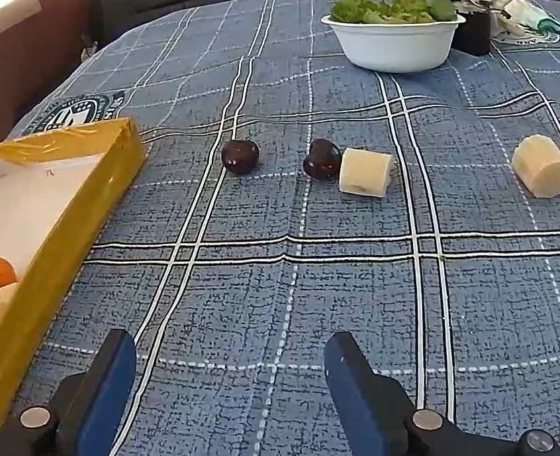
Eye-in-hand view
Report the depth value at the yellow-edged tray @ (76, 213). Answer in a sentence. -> The camera is separated from the yellow-edged tray @ (76, 213) by 0.258 meters.
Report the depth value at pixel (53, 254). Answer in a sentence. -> The camera is separated from pixel (53, 254) by 0.234 meters.
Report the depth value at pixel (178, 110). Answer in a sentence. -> The camera is separated from pixel (178, 110) by 0.417 meters.
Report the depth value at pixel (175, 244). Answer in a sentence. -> The camera is separated from pixel (175, 244) by 0.269 meters.
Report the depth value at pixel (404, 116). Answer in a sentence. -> The camera is separated from pixel (404, 116) by 0.327 meters.
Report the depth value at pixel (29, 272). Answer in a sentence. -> The camera is separated from pixel (29, 272) by 0.212 meters.
